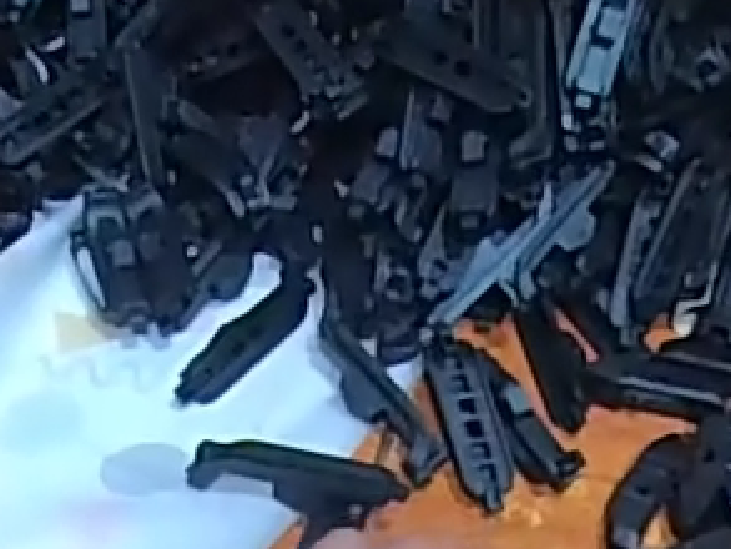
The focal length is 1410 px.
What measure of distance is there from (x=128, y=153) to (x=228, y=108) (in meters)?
0.05

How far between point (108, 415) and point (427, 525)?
0.404ft

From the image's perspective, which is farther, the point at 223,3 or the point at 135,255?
the point at 223,3

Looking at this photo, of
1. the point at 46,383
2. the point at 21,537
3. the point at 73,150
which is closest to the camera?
the point at 21,537

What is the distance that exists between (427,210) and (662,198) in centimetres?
9.1

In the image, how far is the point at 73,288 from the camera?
1.846ft

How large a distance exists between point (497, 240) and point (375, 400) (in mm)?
85

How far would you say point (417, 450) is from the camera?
0.48 m

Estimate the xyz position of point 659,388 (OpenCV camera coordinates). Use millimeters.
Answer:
(106, 41, 505)

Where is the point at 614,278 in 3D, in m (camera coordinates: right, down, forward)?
(0.096, 0.002, 0.539)

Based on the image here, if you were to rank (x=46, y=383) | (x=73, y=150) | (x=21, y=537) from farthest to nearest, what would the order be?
(x=73, y=150)
(x=46, y=383)
(x=21, y=537)

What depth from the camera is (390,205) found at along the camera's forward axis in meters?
0.54

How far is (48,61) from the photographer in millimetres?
637

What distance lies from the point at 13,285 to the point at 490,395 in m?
0.19

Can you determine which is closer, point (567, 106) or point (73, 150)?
point (567, 106)

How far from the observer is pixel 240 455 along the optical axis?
1.563 ft

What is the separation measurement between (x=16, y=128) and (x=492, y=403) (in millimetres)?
233

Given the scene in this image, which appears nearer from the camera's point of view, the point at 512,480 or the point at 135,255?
the point at 512,480

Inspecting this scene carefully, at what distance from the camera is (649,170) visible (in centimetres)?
54.4

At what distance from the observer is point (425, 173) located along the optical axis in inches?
21.08

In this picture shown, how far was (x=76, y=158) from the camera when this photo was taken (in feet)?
1.93

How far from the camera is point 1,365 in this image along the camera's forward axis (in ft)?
1.72

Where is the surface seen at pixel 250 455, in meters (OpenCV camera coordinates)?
(-0.039, 0.062, 0.476)
